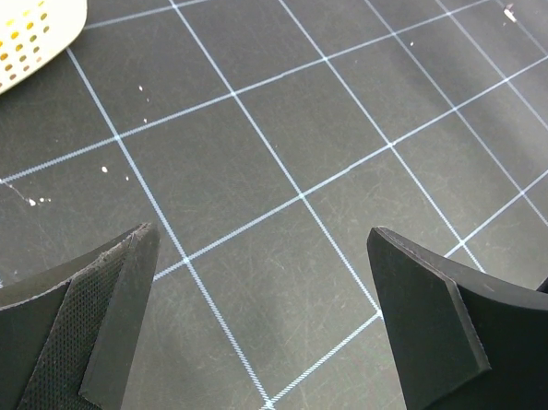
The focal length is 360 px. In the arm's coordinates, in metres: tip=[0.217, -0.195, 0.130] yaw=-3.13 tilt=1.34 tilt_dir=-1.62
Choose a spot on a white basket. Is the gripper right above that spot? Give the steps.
White basket: at (29, 22)
Where the gripper would land: (224, 288)
Gap right in the picture ≈ -0.140 m
Gap up in the picture ≈ 0.147 m
Picture right, in the arm's axes = (cos(yaw), sin(yaw)) = (cos(-3.13), sin(-3.13)) = (-1.000, -0.012)
Picture up, in the arm's axes = (-sin(yaw), cos(yaw)) = (0.012, -1.000)
Move = gap right × picture right + gap up × picture up = -0.140 × (-1.000, -0.012) + 0.147 × (0.012, -1.000) = (0.142, -0.145) m
Target = tip + move = (0.217, -0.195) + (0.142, -0.145) = (0.359, -0.340) m
Length of the move = √(0.142² + (-0.145)²) = 0.203 m
Lined up (within 0.02 m)? 0.203 ≥ 0.02, so no
